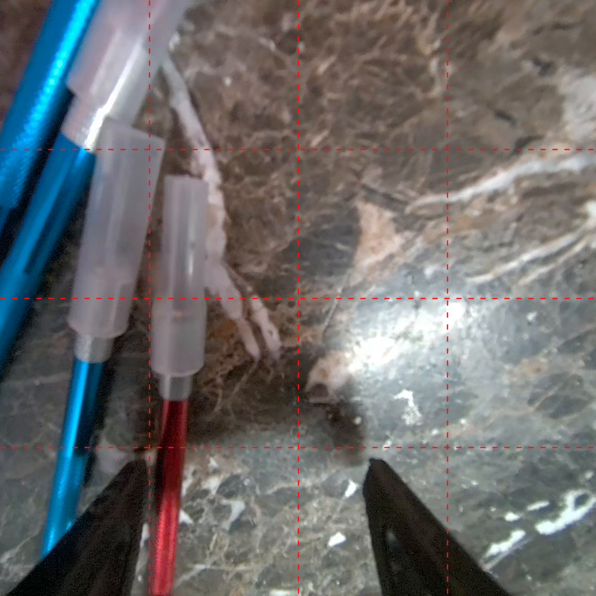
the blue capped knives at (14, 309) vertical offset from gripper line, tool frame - Up by 2.0 inches
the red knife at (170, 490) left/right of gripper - Left
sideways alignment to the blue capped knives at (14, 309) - Left by 2.1 inches
